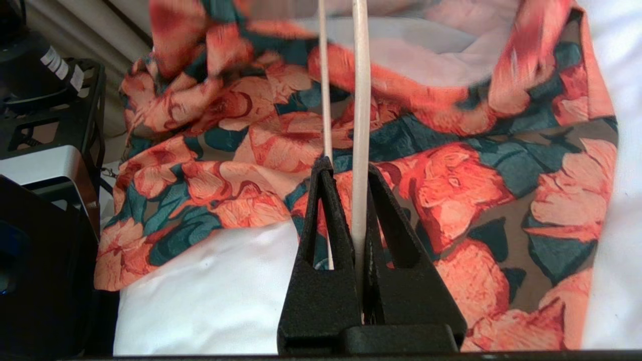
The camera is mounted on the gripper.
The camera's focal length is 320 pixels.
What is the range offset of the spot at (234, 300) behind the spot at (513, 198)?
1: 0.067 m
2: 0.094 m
1
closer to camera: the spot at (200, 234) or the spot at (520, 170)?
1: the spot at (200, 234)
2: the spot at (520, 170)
2
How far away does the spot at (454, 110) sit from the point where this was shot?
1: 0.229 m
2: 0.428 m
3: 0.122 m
1
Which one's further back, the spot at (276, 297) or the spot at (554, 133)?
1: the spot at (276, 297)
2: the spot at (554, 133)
1
